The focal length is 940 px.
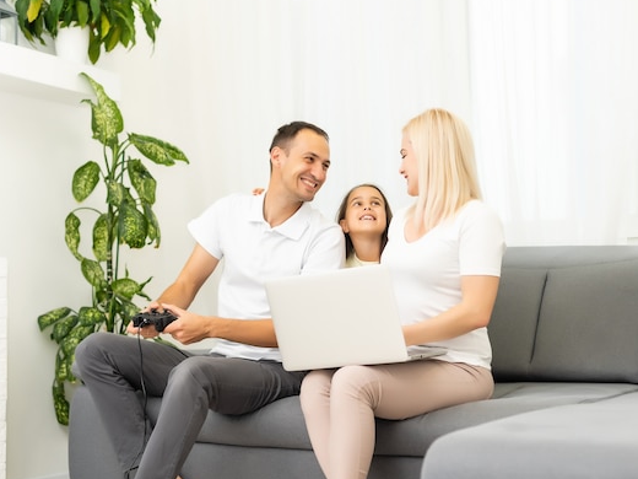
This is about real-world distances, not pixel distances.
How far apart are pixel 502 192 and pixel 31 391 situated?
6.56ft

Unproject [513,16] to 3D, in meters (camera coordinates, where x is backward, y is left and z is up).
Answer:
(-3.51, -0.72, 0.83)

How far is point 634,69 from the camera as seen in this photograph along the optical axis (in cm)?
321

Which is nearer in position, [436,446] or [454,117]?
[436,446]

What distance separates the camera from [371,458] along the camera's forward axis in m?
2.19

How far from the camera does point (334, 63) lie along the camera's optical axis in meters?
4.08

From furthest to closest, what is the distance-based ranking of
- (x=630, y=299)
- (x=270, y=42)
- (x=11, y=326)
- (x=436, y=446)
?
(x=270, y=42)
(x=11, y=326)
(x=630, y=299)
(x=436, y=446)

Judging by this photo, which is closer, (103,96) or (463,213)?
(463,213)

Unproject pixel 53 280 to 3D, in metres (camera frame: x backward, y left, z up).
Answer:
(-3.85, 1.09, -0.17)

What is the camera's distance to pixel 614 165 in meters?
3.23

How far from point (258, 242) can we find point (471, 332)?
802mm

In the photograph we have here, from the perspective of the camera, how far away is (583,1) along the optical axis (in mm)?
3340

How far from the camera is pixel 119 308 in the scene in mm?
3741

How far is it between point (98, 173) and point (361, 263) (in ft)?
4.20

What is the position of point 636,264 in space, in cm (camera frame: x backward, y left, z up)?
(-288, -97, -8)

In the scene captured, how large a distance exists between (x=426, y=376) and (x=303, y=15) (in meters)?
2.33

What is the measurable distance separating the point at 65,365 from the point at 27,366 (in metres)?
0.22

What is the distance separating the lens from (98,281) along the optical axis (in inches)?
146

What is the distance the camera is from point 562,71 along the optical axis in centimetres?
338

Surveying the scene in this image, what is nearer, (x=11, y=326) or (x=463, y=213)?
(x=463, y=213)

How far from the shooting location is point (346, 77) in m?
4.03

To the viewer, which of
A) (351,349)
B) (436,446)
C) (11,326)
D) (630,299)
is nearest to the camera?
(436,446)

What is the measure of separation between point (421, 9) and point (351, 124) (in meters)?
0.56
